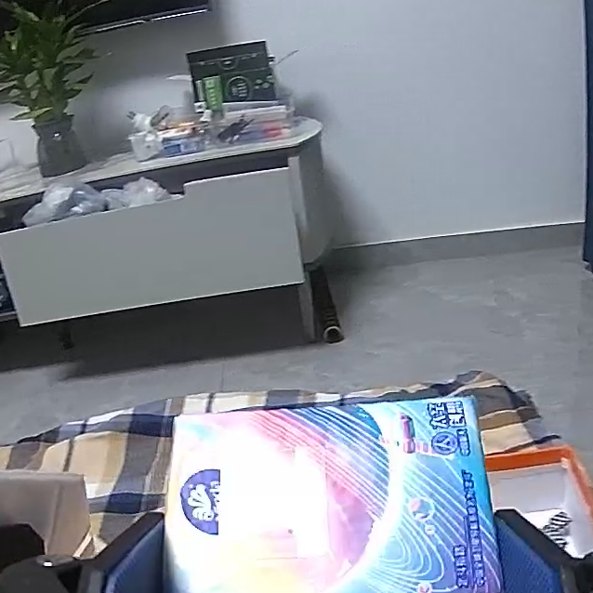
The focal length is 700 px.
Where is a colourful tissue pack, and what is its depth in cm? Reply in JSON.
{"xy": [331, 511], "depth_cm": 13.2}
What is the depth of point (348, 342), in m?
1.523
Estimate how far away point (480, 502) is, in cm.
13.2
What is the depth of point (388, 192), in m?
1.757
